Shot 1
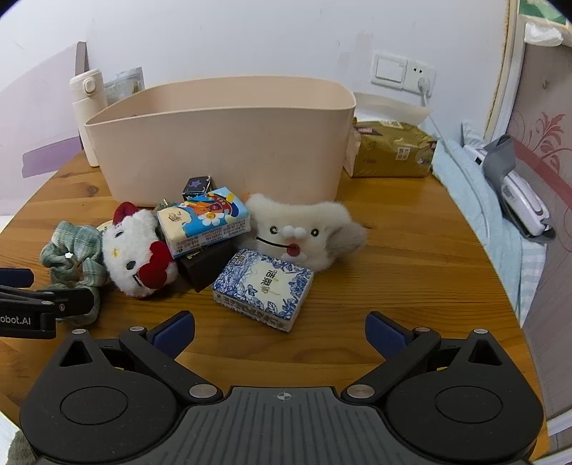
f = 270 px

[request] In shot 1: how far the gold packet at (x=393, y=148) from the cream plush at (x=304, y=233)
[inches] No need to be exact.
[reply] Roughly 8 inches
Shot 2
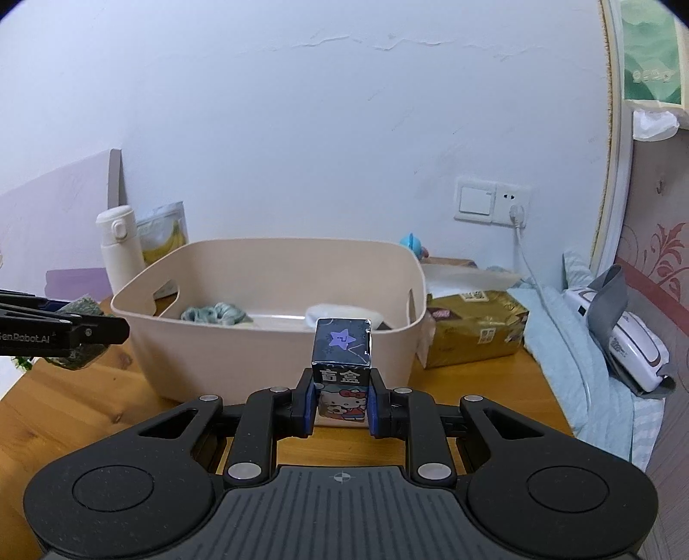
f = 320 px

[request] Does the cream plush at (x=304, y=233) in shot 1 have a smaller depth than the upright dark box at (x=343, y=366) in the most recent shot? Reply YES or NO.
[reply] NO
